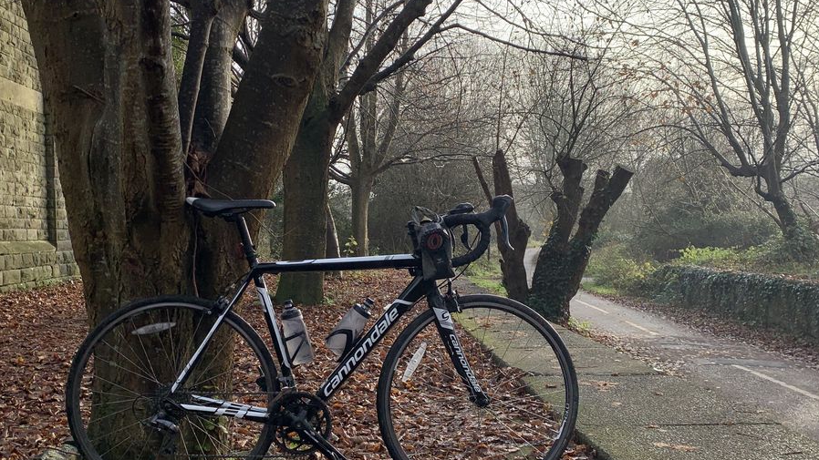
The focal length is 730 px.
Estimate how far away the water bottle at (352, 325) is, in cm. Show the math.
Edges: (373, 300), (331, 352)
Real size ≈ 29.5 cm
Size in pixels = √((373 - 331)² + (352 - 300)²) = 67 px
Distance = focal length × real size / size in pixels = 730 × 29.5 / 67 = 321.4 cm
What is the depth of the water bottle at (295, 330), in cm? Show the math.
Edges: (287, 301), (304, 365)
Real size ≈ 28.5 cm
Size in pixels = √((304 - 287)² + (365 - 301)²) = 66 px
Distance = focal length × real size / size in pixels = 730 × 28.5 / 66 = 315.2 cm
